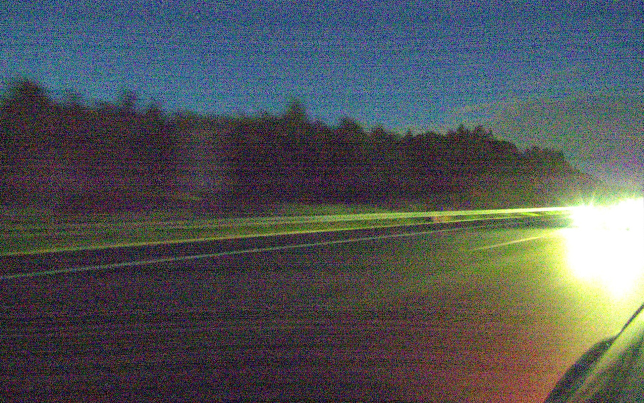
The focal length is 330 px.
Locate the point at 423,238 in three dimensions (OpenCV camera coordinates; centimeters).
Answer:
(413, 151, 1293)

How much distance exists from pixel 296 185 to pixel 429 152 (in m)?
31.7

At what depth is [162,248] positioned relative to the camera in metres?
9.76

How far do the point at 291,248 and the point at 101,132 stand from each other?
21.3m

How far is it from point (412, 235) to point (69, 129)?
83.7ft

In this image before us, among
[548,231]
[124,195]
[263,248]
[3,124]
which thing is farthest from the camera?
[3,124]

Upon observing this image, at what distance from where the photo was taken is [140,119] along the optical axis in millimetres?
25272

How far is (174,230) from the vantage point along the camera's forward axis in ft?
39.8

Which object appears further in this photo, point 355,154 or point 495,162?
point 495,162

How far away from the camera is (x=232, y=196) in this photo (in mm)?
26209

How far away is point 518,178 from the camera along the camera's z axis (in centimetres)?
5446

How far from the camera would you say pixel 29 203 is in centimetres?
1756

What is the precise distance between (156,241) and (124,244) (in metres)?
0.94

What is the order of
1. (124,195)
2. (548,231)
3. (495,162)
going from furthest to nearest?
1. (495,162)
2. (124,195)
3. (548,231)

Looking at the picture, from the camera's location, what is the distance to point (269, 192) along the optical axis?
23.7m

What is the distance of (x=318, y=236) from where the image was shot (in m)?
13.3

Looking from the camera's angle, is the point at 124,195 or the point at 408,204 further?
the point at 408,204

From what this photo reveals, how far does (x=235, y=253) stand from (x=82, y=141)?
22.1 metres

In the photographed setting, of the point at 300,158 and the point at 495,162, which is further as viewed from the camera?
the point at 495,162

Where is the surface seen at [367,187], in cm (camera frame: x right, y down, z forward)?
(628, -123, 4211)

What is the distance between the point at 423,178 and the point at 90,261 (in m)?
39.8

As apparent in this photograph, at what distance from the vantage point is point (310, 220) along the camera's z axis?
613 inches

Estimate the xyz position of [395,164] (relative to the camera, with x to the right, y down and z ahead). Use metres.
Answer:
(8.34, -3.45, 35.72)
